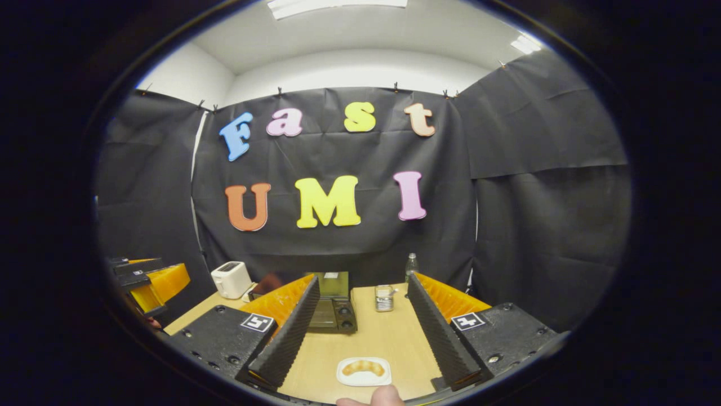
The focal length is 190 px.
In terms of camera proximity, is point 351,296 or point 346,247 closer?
point 351,296

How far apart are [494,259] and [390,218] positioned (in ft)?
2.322

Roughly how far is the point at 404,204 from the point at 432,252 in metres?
0.371

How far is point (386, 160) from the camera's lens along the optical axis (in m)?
1.005

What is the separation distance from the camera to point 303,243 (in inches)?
37.44

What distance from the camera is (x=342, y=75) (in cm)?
103.0

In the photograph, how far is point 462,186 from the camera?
102.6 cm

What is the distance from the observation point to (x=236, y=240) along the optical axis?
2.709ft

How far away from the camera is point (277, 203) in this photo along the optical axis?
3.066 ft

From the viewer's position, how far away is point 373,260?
967 mm

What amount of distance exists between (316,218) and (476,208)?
1.005 m

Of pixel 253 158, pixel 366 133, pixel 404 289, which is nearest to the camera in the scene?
pixel 404 289

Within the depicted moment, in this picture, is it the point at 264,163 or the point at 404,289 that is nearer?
the point at 404,289

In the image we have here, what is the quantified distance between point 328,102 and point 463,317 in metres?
1.267

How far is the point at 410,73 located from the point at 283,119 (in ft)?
3.738

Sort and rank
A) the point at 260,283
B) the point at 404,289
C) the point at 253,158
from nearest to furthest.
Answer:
1. the point at 260,283
2. the point at 404,289
3. the point at 253,158

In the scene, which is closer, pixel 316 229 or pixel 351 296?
pixel 351 296

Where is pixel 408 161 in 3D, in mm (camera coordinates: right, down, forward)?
(276, -306, 1016)

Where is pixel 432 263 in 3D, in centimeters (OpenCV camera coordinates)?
(42.9, 38.5, 99.0)

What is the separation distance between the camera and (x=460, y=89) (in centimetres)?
111.6

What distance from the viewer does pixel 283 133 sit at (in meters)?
0.934

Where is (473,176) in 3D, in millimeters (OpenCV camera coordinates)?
(741, -229, 1020)

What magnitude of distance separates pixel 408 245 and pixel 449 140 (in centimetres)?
81.8
